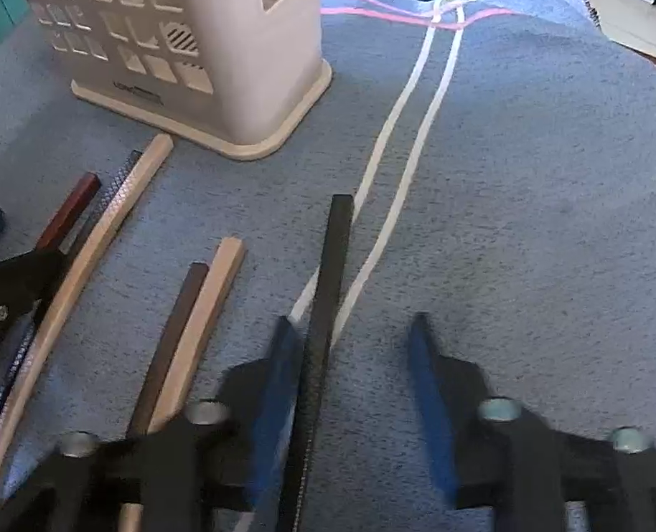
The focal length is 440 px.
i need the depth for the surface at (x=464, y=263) About 13.8 cm
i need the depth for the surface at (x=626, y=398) About 11.4 cm
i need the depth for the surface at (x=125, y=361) About 13.2 cm
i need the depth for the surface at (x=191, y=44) About 12.5 cm
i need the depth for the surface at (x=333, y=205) About 14.8 cm
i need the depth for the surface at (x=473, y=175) About 15.0 cm
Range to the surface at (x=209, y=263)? About 14.6 cm
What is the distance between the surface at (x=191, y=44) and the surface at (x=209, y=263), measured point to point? About 7.3 cm
